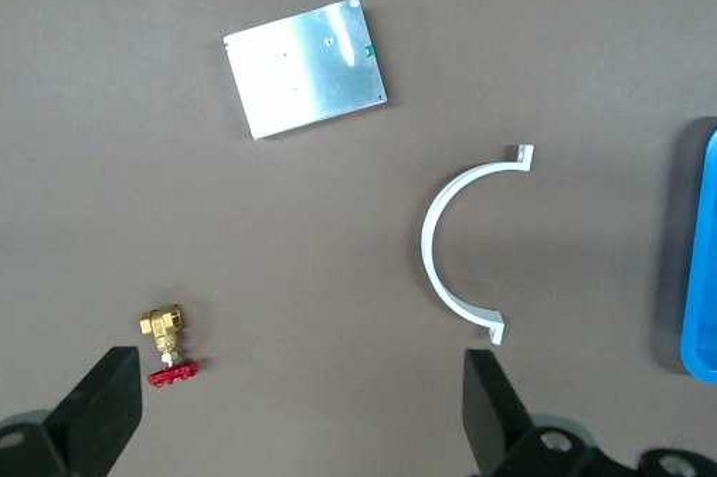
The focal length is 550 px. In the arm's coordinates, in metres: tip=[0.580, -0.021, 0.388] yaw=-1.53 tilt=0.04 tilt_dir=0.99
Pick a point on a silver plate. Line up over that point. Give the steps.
Silver plate: at (305, 70)
Where the gripper would land: (337, 206)
Offset right in the picture ≈ -0.027 m
Offset up in the picture ≈ 0.133 m
Picture right, in the arm's axes = (cos(yaw), sin(yaw)) = (cos(-1.53), sin(-1.53)) = (0.041, -0.999)
Picture up, in the arm's axes = (-sin(yaw), cos(yaw)) = (0.999, 0.041)
Move = offset right × picture right + offset up × picture up = -0.027 × (0.041, -0.999) + 0.133 × (0.999, 0.041) = (0.132, 0.032) m
New position = tip + move = (0.580, -0.021) + (0.132, 0.032) = (0.712, 0.011) m
Length of the move = √(0.132² + 0.032²) = 0.136 m
Lined up already (within 0.02 m)? 0.136 ≥ 0.02, so no
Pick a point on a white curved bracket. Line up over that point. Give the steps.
White curved bracket: at (490, 320)
Where the gripper would land: (337, 206)
Offset right in the picture ≈ 0.150 m
Offset up in the picture ≈ -0.112 m
Picture right, in the arm's axes = (cos(yaw), sin(yaw)) = (cos(-1.53), sin(-1.53)) = (0.041, -0.999)
Picture up, in the arm's axes = (-sin(yaw), cos(yaw)) = (0.999, 0.041)
Move = offset right × picture right + offset up × picture up = 0.150 × (0.041, -0.999) + (-0.112) × (0.999, 0.041) = (-0.106, -0.154) m
New position = tip + move = (0.580, -0.021) + (-0.106, -0.154) = (0.474, -0.175) m
Length of the move = √((-0.106)² + (-0.154)²) = 0.187 m
Lined up already (within 0.02 m)? 0.187 ≥ 0.02, so no
